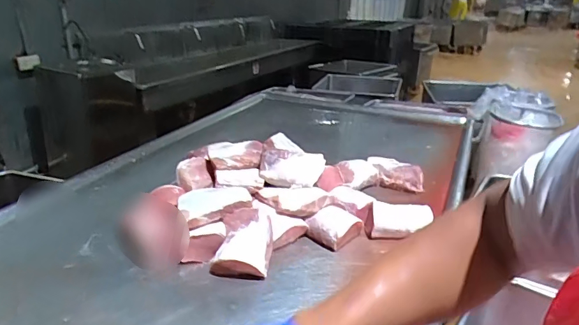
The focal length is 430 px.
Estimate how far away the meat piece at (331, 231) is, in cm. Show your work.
Edges: (312, 215), (353, 239)
Real span ≈ 11.9 cm
Span in pixels = √((353 − 312)² + (239 − 215)²) = 48 px
Distance from the camera = focal length × real span / span in pixels = 430 × 11.9 / 48 = 106.6 cm
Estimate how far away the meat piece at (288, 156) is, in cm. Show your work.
Edges: (260, 160), (325, 160)
Real span ≈ 18.4 cm
Span in pixels = 325 − 260 = 65 px
Distance from the camera = focal length × real span / span in pixels = 430 × 18.4 / 65 = 121.7 cm
